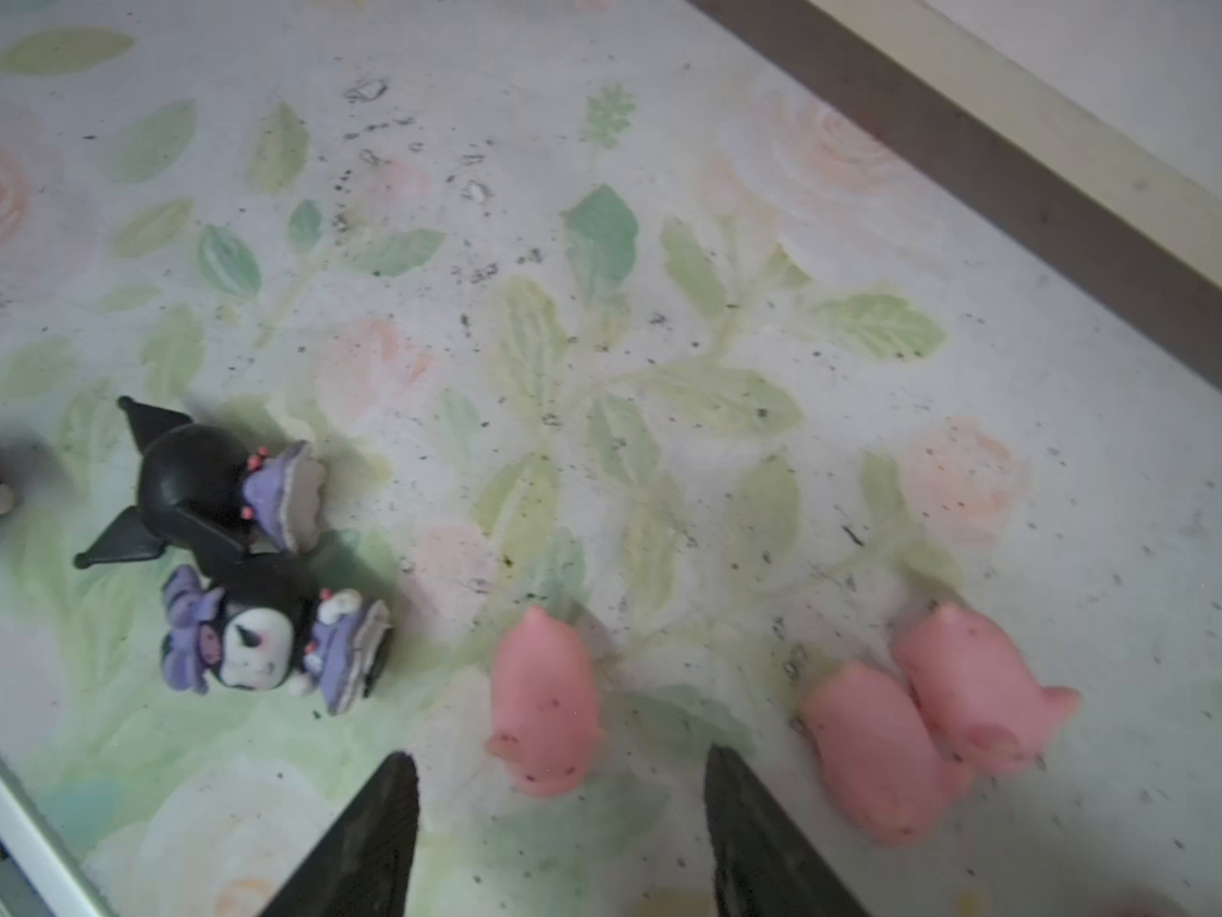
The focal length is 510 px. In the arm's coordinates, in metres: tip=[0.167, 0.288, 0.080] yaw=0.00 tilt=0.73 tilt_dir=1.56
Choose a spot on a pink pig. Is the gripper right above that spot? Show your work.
Pink pig: at (547, 730)
Where the gripper would land: (554, 731)
Error right in the image ~ -0.002 m
Error up in the image ~ 0.000 m
Image right, in the arm's axes = (cos(yaw), sin(yaw)) = (cos(0.00), sin(0.00)) = (1.000, 0.000)
Image up, in the arm's axes = (-sin(yaw), cos(yaw)) = (0.000, 1.000)
Move = error right * image right + error up * image up = -0.002 * (1.000, 0.000) + 0.000 * (0.000, 1.000) = (-0.002, 0.000) m
Target = tip + move = (0.167, 0.288) + (-0.002, 0.000) = (0.165, 0.288) m
Distance to move = sqrt((-0.002)**2 + 0.000**2) = 0.002 m
Lined up (within 0.02 m)? 0.002 < 0.02, so yes
